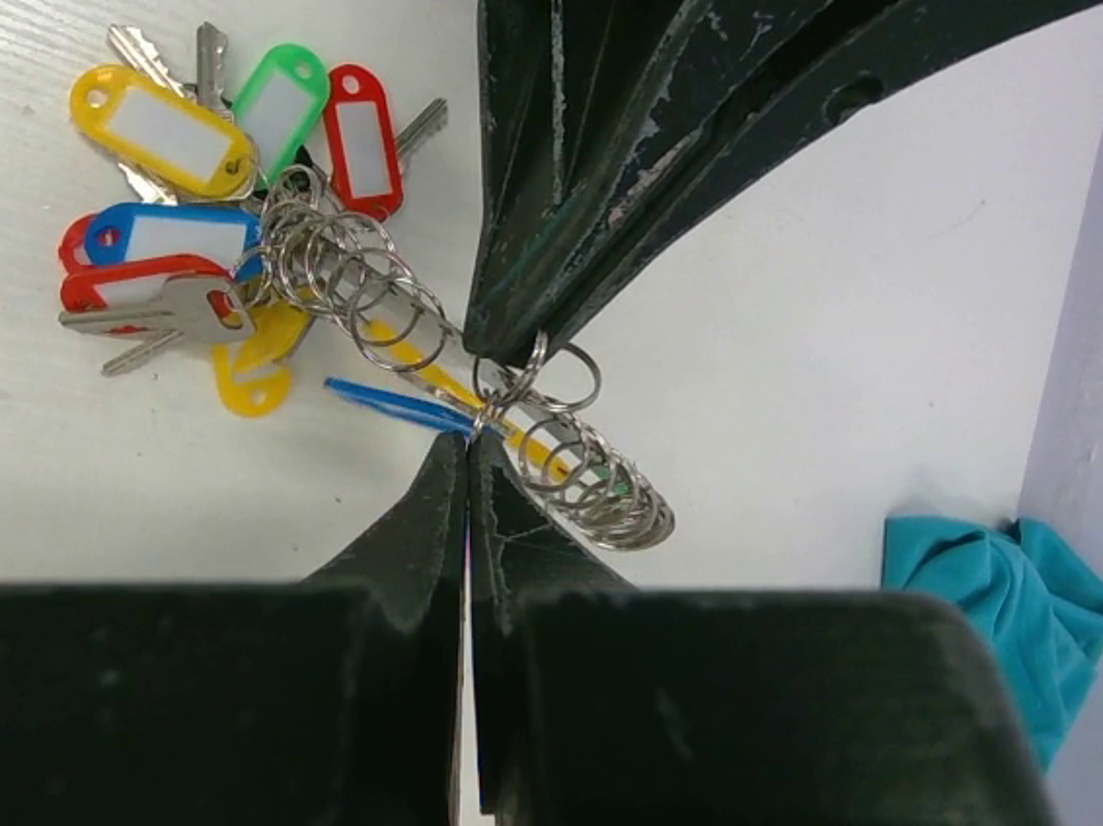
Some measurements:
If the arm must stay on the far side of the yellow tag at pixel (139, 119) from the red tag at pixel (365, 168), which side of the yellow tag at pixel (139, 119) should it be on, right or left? left
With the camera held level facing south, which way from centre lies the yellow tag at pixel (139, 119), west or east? east
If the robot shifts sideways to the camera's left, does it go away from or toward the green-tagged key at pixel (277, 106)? toward
